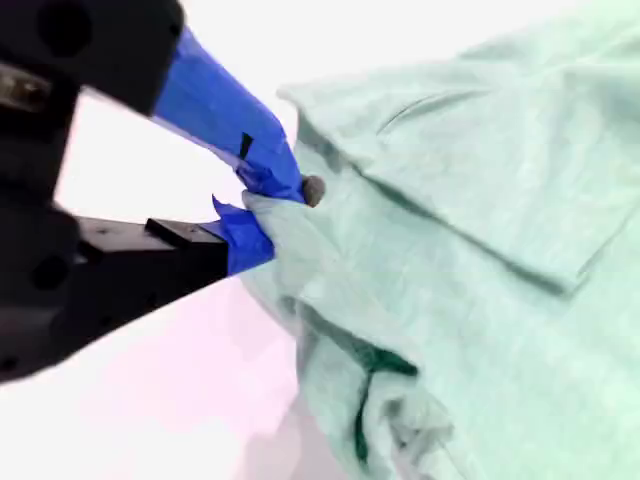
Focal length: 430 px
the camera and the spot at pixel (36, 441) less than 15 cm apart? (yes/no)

No.

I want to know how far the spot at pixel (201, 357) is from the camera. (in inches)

9.2 in.

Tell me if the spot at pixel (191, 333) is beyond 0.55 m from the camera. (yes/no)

No.

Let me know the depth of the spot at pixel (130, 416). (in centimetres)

24.9 cm.

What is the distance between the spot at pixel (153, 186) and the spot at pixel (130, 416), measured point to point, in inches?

6.9 in.

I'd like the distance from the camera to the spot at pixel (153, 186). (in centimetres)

33.2 cm.

